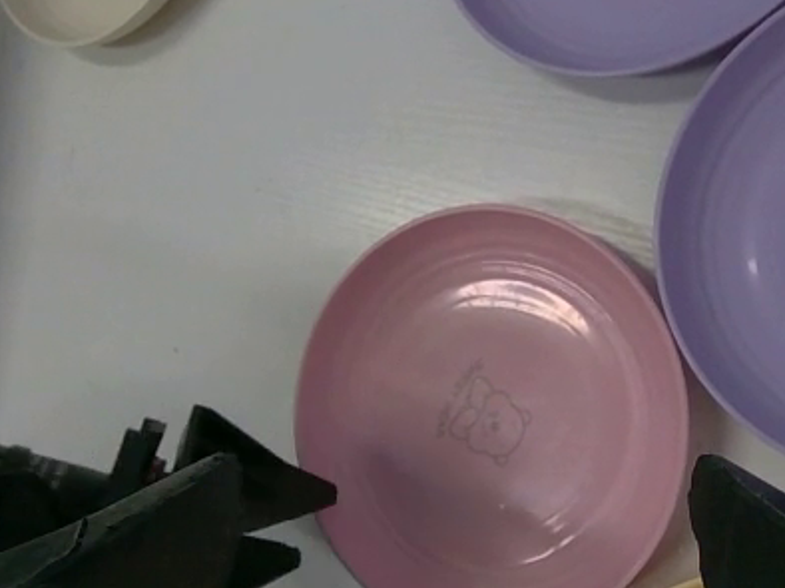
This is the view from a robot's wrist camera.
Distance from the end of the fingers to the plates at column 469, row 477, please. 236 mm
